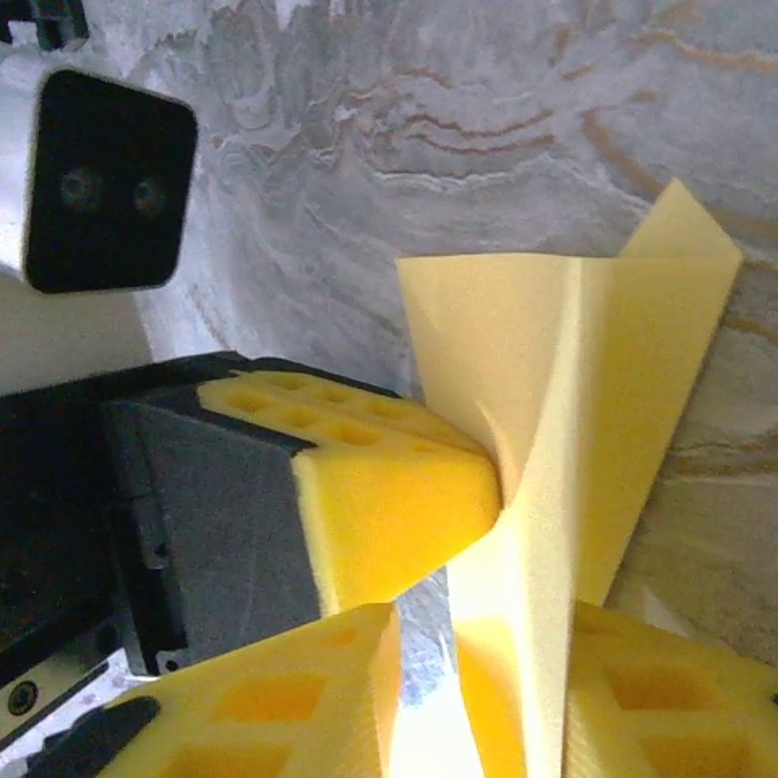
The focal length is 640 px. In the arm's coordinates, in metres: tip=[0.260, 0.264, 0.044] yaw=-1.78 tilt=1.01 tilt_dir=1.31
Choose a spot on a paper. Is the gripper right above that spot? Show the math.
Paper: pixel (587, 406)
Where the gripper would land: (595, 566)
Offset right in the image ≈ -0.004 m
Offset up in the image ≈ 0.029 m
Image right, in the arm's axes = (cos(yaw), sin(yaw)) = (cos(-1.78), sin(-1.78)) = (-0.208, -0.978)
Image up, in the arm's axes = (-sin(yaw), cos(yaw)) = (0.978, -0.208)
Move = offset right × image right + offset up × image up = -0.004 × (-0.208, -0.978) + 0.029 × (0.978, -0.208) = (0.029, -0.002) m
Goal = tip + move = (0.260, 0.264) + (0.029, -0.002) = (0.289, 0.262) m
Distance to move = √(0.029² + (-0.002)²) = 0.029 m
Lined up (within 0.02 m)? 0.029 ≥ 0.02, so no
